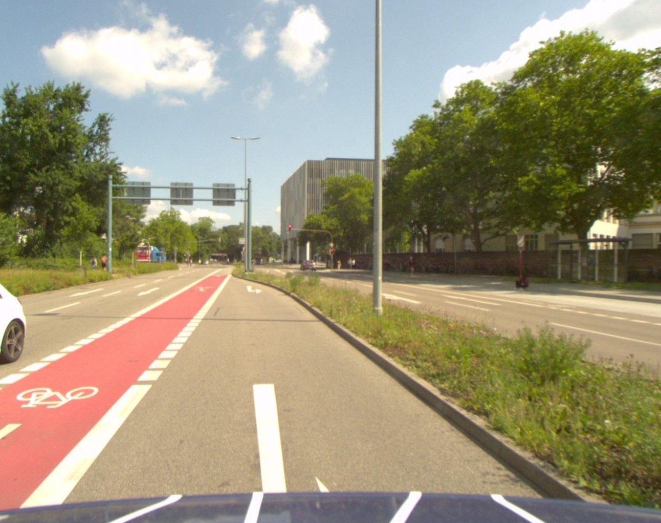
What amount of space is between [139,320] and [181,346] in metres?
4.50

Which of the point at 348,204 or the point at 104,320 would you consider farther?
the point at 348,204

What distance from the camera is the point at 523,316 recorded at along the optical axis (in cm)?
1470

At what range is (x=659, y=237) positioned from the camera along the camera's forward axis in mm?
60890

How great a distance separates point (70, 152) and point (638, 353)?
154ft

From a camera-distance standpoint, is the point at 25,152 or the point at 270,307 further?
the point at 25,152

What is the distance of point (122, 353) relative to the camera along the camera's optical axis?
803cm

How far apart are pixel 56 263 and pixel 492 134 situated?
37063mm

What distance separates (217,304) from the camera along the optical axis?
1668 cm

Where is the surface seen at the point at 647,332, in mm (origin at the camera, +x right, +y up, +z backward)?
(7388, -1683, -12477)

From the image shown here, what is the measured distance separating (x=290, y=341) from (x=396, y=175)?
141 ft

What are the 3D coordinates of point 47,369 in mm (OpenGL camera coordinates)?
(-4496, -1716, -6767)

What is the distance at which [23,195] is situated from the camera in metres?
39.2

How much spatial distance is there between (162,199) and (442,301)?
78.6ft

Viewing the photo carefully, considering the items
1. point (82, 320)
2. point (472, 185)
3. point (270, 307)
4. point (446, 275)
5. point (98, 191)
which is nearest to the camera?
point (82, 320)

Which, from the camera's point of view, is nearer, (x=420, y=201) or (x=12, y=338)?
(x=12, y=338)

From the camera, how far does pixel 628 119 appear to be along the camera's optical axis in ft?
94.0

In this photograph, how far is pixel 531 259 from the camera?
41.7m

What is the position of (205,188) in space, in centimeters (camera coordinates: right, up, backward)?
(-993, 571, -3515)

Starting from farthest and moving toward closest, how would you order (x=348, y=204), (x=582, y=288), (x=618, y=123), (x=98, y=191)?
(x=348, y=204) > (x=98, y=191) > (x=618, y=123) > (x=582, y=288)

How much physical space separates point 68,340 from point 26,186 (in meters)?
36.5

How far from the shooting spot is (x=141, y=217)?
59.5 metres

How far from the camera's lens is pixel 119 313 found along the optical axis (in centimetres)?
1401
